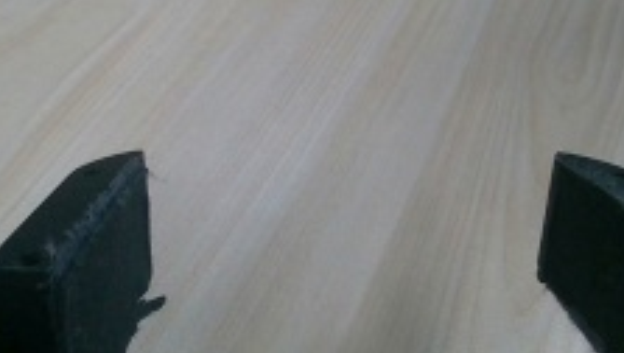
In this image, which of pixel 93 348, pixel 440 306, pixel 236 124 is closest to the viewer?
pixel 93 348

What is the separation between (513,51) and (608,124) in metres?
0.043

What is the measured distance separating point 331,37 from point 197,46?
5.0 cm

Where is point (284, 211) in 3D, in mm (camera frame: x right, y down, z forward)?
(-8, 10, 178)

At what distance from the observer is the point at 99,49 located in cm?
21.8

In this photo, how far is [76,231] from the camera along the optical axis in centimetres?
7.4

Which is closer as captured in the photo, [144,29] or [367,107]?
[367,107]

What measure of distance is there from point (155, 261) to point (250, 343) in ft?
0.116

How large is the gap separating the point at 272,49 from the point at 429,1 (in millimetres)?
69

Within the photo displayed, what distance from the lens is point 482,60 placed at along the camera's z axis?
0.729 ft

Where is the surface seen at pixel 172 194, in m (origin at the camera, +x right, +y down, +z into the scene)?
(-0.042, 0.005, 0.180)

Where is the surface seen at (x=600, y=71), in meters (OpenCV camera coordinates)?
(0.104, -0.038, 0.221)

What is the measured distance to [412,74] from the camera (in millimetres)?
216

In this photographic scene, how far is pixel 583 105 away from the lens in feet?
0.690

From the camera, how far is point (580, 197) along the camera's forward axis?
9.2 centimetres

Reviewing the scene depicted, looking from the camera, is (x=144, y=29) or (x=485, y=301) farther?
(x=144, y=29)

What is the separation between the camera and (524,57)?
0.735 ft

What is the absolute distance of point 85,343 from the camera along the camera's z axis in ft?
0.241

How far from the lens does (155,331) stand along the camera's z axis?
0.507 ft

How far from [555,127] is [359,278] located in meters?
0.089

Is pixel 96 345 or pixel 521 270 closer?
pixel 96 345

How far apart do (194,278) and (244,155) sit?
0.044 meters

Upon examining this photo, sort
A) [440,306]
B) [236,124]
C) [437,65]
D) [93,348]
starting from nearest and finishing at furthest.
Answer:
1. [93,348]
2. [440,306]
3. [236,124]
4. [437,65]
